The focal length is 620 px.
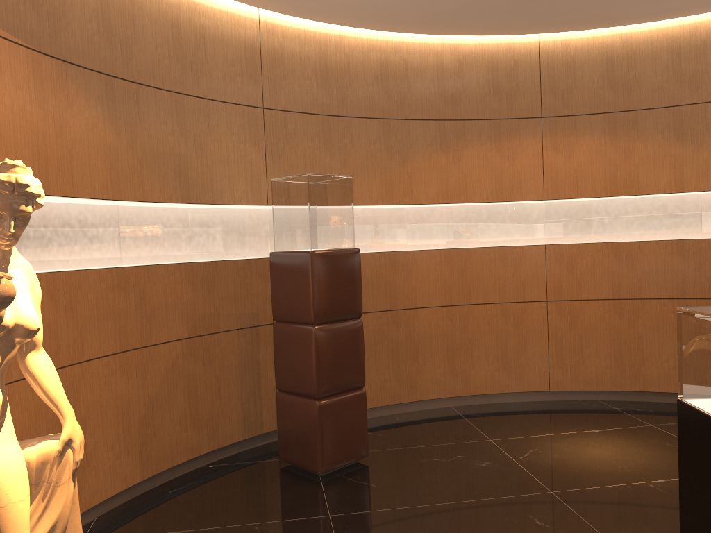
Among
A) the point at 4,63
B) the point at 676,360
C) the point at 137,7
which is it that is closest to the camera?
the point at 4,63

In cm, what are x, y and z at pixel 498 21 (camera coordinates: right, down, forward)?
(118, -202, 508)

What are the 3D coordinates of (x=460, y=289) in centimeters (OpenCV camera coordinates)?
(95, 21, 557)

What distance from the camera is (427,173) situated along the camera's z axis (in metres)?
5.46

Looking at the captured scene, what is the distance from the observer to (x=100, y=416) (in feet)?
11.7

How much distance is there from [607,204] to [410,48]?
2.24 metres

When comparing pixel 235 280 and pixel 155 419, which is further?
pixel 235 280

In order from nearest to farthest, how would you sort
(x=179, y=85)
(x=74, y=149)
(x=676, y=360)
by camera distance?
(x=74, y=149) → (x=179, y=85) → (x=676, y=360)

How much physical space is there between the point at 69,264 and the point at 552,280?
403 cm

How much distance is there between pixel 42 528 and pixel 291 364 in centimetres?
216

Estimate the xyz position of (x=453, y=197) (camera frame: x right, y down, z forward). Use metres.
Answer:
(0.88, -0.62, 5.53)

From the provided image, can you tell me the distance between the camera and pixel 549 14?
4.97 m

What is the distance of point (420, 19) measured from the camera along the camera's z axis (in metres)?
4.96

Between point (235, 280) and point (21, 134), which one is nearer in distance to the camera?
point (21, 134)

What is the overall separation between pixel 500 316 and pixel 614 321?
101 centimetres

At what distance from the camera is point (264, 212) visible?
15.5 feet

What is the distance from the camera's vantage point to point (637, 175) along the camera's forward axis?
17.8 ft

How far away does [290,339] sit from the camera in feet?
13.6

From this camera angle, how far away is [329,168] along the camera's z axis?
5.10 meters

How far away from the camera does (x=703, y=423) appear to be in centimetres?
230

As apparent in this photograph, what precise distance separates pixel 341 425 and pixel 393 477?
47cm

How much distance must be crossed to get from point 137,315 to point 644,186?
170 inches

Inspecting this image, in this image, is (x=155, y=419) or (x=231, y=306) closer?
(x=155, y=419)
